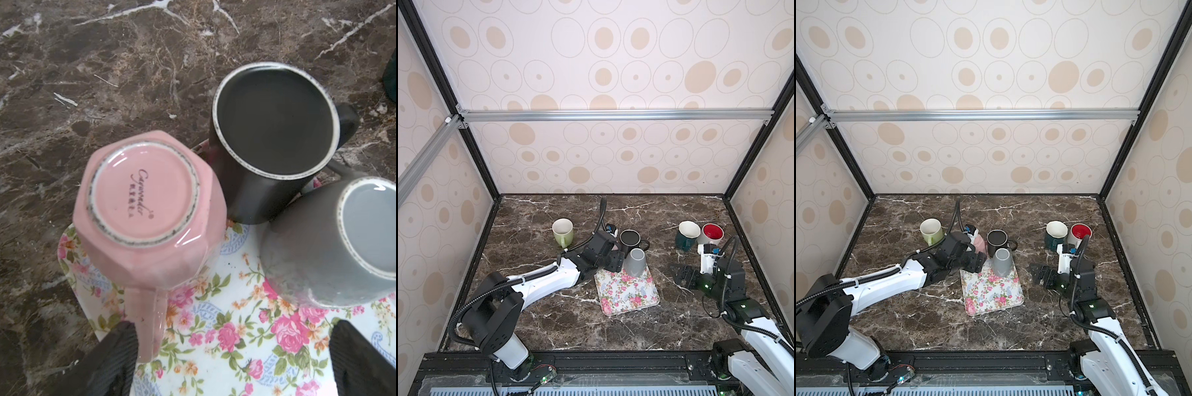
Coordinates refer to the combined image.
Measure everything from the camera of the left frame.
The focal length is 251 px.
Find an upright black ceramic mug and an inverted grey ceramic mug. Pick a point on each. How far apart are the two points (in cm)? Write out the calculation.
Upright black ceramic mug: at (273, 125), depth ≈ 15.1 cm
Inverted grey ceramic mug: at (342, 241), depth ≈ 12.5 cm
Offset across the image ≈ 6.8 cm
Depth offset = 15.1 − 12.5 = 2.6 cm
Distance = √(offset across the image² + depth offset²) = √(6.8² + 2.6²) = 7.3 cm
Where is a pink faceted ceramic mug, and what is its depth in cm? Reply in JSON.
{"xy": [145, 210], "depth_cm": 11.0}
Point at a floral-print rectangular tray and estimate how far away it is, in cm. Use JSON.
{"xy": [284, 357], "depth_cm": 19.6}
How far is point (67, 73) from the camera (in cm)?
25.4
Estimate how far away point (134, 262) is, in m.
0.10
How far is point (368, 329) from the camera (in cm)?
21.2
